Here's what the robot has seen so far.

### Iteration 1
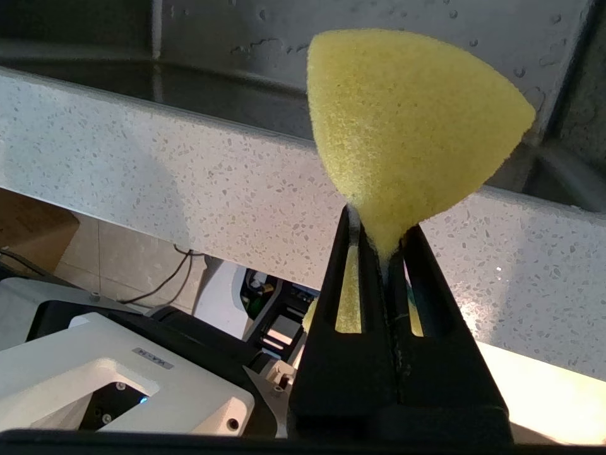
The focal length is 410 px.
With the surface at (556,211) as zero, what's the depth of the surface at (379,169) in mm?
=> -134 millimetres
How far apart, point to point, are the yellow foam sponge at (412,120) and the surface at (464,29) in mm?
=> 379 millimetres
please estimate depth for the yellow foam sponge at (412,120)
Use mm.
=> 104 millimetres
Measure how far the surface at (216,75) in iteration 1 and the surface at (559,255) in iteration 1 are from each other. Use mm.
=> 434 millimetres
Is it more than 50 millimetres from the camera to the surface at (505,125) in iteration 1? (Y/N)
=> Y

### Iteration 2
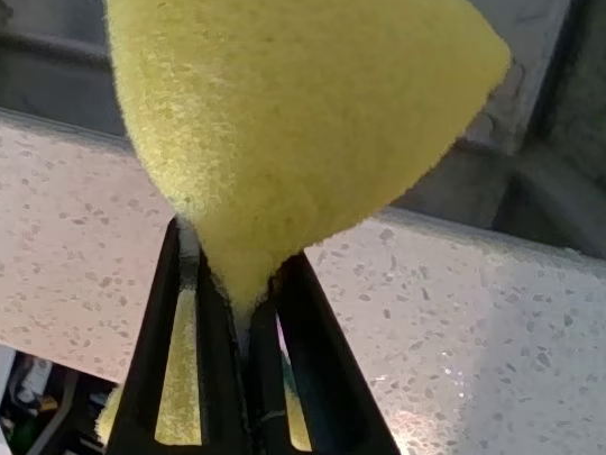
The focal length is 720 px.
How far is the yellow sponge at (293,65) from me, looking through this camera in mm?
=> 105 millimetres
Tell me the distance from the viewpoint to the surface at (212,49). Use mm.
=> 103 millimetres
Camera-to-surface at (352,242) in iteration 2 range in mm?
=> 294 millimetres
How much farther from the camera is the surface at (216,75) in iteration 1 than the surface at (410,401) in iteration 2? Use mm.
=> 212 millimetres
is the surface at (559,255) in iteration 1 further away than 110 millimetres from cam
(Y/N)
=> Y
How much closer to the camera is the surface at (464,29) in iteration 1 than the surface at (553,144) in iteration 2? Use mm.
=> 65 millimetres
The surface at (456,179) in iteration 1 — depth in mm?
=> 104 millimetres
